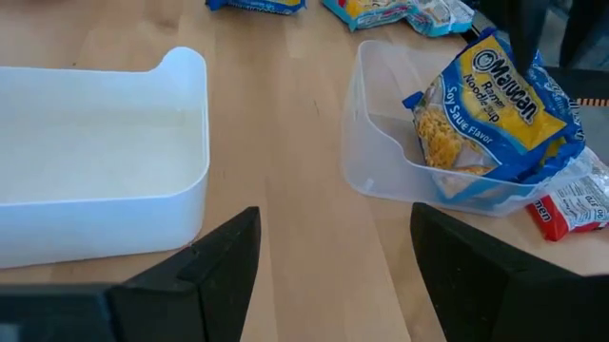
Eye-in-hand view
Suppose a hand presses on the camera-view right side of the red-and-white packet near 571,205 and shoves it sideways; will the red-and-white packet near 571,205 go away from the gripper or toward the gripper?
toward the gripper
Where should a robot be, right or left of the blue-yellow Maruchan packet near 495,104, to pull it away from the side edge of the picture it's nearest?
left
